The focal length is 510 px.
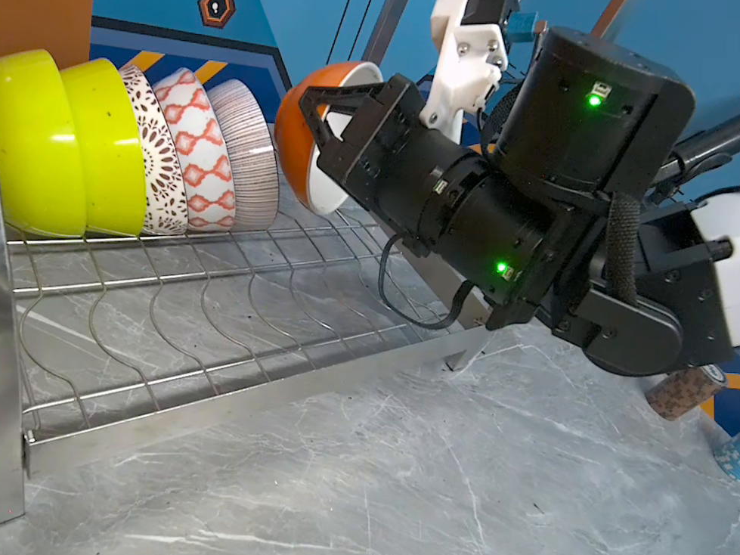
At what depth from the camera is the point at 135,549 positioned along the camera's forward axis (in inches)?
10.02

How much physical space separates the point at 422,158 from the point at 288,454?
20.3cm

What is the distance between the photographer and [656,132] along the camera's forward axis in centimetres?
24.4

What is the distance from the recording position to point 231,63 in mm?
648

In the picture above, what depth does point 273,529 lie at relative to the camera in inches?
11.76

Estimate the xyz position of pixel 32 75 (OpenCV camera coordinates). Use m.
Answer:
(-0.198, -0.109, 0.292)

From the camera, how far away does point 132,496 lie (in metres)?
0.274

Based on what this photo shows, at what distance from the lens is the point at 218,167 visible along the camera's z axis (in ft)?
1.180

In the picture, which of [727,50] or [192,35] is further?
[727,50]

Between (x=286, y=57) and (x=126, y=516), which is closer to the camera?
(x=126, y=516)

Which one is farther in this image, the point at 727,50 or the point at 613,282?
the point at 727,50

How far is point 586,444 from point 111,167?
18.56 inches

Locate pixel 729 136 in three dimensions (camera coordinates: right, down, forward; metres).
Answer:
(0.346, -0.125, 0.547)

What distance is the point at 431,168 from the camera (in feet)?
1.006

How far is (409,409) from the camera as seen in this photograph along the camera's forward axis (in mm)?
427

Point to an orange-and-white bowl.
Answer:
[307, 148]

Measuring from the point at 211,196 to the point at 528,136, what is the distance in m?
0.220

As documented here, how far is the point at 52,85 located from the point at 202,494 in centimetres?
24.4
